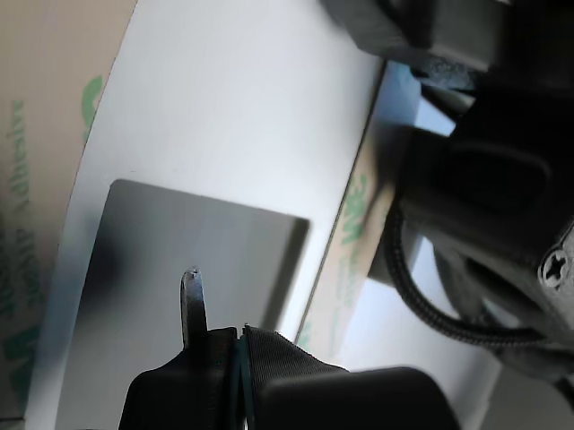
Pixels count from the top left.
Check whether the distance from the camera to the spot at (18, 174) is below 2 inches. Yes or no?
No.
Check which of the spot at (222, 120) and the spot at (39, 237) is farther from the camera.
The spot at (222, 120).
Measure how far the spot at (195, 62) and the spot at (39, 237) are from each other. In inches, please.
About 2 inches.
How far does the spot at (195, 62) lie from the point of view of this shot (inches)?
About 5 inches.
The spot at (93, 238) or the spot at (267, 235), which one's closer?
The spot at (93, 238).
